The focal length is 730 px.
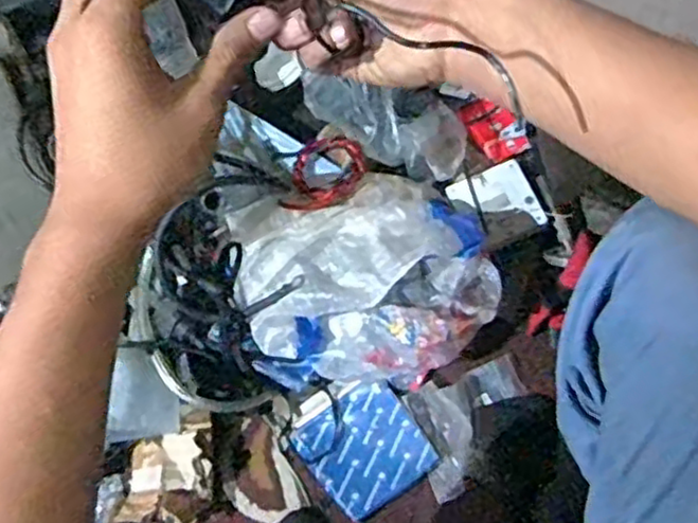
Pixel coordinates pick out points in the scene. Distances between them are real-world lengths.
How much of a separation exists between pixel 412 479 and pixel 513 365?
160mm

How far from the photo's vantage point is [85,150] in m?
0.31

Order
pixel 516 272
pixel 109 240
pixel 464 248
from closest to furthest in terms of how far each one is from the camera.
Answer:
pixel 109 240
pixel 464 248
pixel 516 272

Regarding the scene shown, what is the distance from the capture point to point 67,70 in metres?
0.32

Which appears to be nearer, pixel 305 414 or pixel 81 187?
pixel 81 187

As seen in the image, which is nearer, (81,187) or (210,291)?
(81,187)

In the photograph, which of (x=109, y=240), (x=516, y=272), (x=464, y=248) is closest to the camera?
(x=109, y=240)

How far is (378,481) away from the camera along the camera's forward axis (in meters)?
0.73

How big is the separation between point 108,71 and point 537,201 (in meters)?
0.55

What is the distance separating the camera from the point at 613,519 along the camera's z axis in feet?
1.41

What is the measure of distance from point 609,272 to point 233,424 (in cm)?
47.3

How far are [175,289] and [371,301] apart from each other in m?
0.19

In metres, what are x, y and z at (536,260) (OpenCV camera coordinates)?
(0.201, -0.001, 0.769)

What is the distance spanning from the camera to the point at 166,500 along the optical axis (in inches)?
27.70

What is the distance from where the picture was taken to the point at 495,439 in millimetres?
740

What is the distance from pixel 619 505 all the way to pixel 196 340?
419mm

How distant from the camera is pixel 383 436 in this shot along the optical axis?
74.0 centimetres

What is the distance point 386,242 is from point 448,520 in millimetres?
289

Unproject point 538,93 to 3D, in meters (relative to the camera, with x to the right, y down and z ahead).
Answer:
(0.089, -0.079, 0.336)

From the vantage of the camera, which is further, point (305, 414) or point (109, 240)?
point (305, 414)

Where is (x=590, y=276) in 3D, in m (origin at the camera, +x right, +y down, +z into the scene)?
(0.142, 0.009, 0.421)

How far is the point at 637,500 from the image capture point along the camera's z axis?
415mm

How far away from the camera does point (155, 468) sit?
2.382 feet
